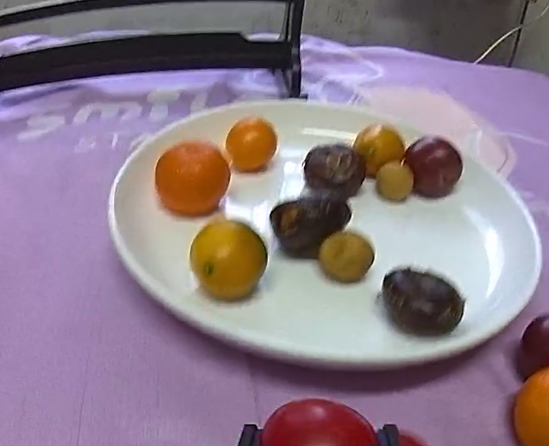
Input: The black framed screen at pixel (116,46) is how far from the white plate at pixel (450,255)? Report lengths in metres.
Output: 0.361m
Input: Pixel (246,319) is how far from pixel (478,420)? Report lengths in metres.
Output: 0.122m
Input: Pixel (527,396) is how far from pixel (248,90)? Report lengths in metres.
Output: 0.372m
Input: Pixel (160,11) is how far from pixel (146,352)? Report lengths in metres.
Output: 0.962m
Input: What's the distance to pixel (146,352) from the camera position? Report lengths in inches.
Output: 8.5in
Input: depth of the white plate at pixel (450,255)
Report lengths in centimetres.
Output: 28.2cm
